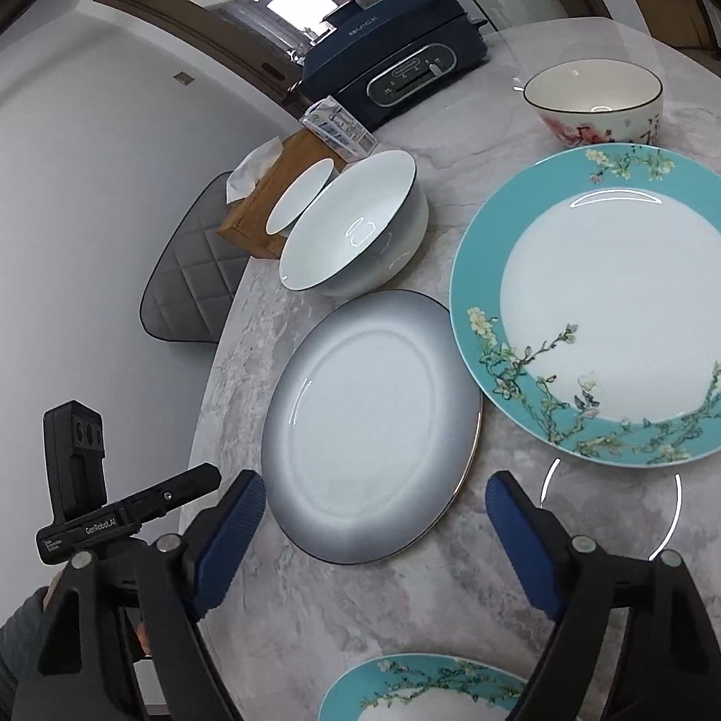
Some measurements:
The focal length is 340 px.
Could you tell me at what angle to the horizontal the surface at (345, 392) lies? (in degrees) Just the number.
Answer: 5
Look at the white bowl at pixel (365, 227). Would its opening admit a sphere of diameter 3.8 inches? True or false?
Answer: True.
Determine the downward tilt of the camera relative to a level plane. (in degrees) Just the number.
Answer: 41
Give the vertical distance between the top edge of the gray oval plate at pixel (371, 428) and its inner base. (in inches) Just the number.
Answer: 0.6
